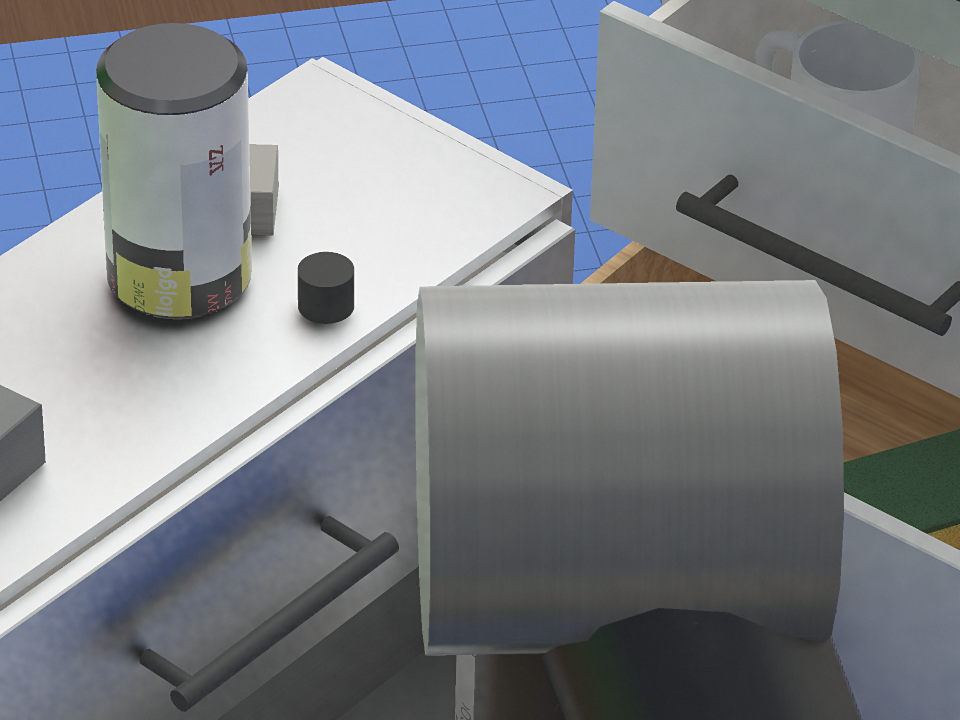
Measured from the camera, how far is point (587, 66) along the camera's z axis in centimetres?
249.2

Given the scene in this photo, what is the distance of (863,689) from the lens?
6.632ft

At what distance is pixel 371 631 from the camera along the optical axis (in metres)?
2.018

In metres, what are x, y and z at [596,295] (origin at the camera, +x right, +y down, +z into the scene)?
(0.034, -0.019, 1.170)

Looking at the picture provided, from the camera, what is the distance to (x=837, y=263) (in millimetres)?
1977

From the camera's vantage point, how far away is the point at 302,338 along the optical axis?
1.789 metres

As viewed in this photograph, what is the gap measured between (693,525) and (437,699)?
92.0 cm

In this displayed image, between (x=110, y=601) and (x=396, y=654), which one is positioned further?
(x=396, y=654)

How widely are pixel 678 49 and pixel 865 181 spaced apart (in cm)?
11.9

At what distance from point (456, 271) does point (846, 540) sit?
0.893 ft

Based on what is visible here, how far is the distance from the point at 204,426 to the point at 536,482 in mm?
625

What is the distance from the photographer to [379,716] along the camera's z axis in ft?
6.670

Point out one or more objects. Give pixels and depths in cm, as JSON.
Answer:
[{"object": "cylinder", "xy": [326, 287], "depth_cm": 178.4}]

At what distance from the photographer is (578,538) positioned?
1135 millimetres

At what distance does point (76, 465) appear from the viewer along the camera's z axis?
5.644 ft

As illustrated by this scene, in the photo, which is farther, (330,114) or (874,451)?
(874,451)

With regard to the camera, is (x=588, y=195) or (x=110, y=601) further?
(x=588, y=195)

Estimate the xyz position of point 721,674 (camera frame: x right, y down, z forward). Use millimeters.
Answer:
(70, 91, 1156)
